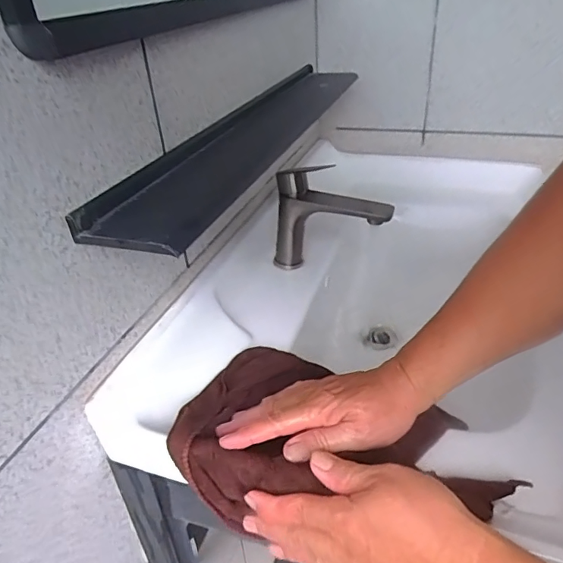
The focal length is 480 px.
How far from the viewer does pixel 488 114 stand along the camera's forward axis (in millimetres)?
927

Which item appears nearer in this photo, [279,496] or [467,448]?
[279,496]

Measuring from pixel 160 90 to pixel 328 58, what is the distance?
1.734ft

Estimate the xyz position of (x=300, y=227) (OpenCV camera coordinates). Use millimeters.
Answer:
(29, -81, 716)

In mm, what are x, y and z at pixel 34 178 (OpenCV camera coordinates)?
(-184, -77, 358)

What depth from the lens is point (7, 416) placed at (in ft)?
1.194

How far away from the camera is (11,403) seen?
1.198 feet

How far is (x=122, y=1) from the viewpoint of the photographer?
45.09 inches

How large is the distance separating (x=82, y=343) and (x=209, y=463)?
0.156m

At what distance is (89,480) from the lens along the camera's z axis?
46.7cm

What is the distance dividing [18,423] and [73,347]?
7.5 cm

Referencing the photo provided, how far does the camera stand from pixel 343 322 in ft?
2.778

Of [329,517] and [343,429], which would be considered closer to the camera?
[329,517]

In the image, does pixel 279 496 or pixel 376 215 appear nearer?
pixel 279 496

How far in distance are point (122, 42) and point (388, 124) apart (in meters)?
0.694

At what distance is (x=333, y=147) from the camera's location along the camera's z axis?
3.376 feet

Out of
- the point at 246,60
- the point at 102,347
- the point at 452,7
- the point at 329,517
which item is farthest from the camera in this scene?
the point at 452,7

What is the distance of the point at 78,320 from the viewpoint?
42.2 cm

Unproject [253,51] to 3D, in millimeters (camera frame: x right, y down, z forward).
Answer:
(-40, -323, 674)

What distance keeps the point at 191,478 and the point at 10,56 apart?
34.9 cm

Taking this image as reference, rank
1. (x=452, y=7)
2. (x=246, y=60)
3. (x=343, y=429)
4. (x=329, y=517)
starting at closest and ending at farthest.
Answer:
1. (x=329, y=517)
2. (x=343, y=429)
3. (x=246, y=60)
4. (x=452, y=7)

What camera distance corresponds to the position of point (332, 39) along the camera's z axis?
909mm

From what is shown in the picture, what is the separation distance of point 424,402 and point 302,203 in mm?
358
